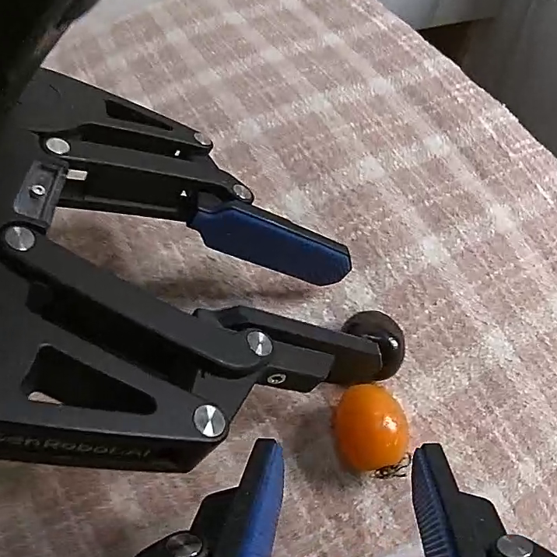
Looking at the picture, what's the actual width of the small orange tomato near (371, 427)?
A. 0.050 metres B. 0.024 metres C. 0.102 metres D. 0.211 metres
B
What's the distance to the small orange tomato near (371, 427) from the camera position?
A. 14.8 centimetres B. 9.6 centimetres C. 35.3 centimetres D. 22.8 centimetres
A
